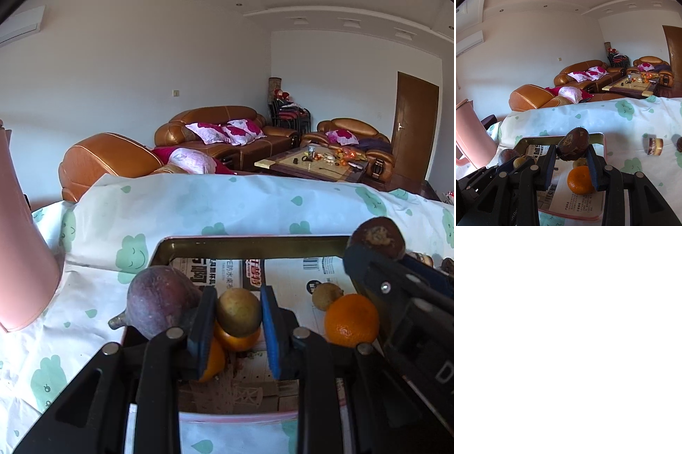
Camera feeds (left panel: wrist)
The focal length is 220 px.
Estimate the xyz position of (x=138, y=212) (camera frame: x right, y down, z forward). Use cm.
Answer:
(-10.6, -1.8, 24.2)

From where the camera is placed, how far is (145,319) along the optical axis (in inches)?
3.94

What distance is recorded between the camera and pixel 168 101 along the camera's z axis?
229.5 cm

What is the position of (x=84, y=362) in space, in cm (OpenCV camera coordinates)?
(-12.2, 11.1, 12.2)

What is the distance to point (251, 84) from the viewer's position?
3.320 m

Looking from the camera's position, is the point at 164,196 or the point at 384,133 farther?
the point at 384,133

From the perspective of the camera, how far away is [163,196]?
0.252 metres

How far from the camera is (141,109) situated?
6.828 ft

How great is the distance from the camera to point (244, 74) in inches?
122.17

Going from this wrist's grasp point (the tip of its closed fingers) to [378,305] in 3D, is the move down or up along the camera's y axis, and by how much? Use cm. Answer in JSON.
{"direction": "down", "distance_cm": 2.6}

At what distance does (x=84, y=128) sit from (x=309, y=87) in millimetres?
3950

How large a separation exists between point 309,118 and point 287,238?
171.45 inches

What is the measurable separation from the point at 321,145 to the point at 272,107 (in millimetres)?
1344

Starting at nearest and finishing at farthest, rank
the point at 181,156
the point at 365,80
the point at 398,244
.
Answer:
the point at 398,244, the point at 181,156, the point at 365,80

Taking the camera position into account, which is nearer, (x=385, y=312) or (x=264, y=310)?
(x=264, y=310)

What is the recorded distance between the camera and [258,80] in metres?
3.423

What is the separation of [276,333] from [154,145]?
269.4cm

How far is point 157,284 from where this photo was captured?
10.9cm

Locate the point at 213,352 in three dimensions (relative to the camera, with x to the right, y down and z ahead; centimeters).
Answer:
(-0.9, 8.0, 12.0)

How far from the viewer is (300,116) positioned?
341.8cm

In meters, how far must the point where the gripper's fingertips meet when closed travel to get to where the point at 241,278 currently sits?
0.078

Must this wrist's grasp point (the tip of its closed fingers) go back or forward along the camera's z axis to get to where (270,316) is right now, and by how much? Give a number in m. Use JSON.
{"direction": "back", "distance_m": 0.040}

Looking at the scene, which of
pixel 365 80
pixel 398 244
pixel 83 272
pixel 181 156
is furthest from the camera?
pixel 365 80

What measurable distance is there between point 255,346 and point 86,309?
169mm

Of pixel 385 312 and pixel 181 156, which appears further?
pixel 181 156

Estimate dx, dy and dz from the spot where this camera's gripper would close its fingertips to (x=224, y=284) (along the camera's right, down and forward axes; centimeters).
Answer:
(-0.9, 1.3, 7.2)

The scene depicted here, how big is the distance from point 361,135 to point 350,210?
12.434 ft
